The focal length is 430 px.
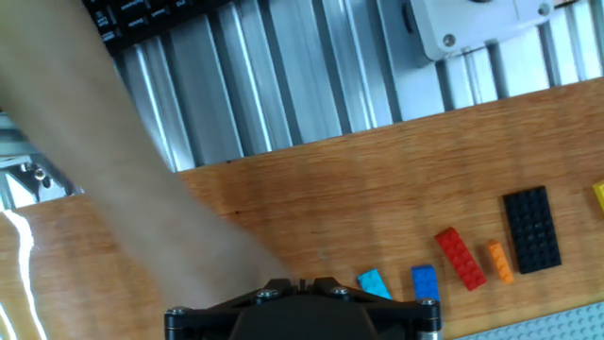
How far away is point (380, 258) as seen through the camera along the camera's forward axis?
34.0 centimetres

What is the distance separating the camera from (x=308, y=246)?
13.43 inches

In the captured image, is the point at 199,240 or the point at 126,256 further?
the point at 126,256

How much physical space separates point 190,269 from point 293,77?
163 mm

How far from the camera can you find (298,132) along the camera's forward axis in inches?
13.15

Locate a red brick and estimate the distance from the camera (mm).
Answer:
[461, 257], 327 mm

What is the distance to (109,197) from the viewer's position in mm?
247

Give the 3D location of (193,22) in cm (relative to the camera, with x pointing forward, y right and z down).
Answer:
(32.9, -8.6, -11.8)

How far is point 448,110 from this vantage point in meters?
0.328

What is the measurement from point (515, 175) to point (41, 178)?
0.372 meters

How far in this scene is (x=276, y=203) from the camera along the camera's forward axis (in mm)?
339

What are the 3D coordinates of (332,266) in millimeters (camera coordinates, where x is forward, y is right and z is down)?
(342, 22, 73)

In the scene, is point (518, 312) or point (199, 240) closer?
point (199, 240)

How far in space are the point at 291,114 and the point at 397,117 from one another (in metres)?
0.083

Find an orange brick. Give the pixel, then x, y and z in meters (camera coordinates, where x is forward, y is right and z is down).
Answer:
(496, 262), at (0.326, 0.146, 0.066)

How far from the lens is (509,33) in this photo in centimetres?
26.2

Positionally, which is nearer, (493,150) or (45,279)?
(493,150)

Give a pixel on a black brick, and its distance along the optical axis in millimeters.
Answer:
[531,229], 328 millimeters

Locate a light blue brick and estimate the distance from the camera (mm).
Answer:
(376, 282), 336 mm

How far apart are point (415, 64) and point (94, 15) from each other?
0.239m

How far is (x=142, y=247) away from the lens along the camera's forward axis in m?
0.253
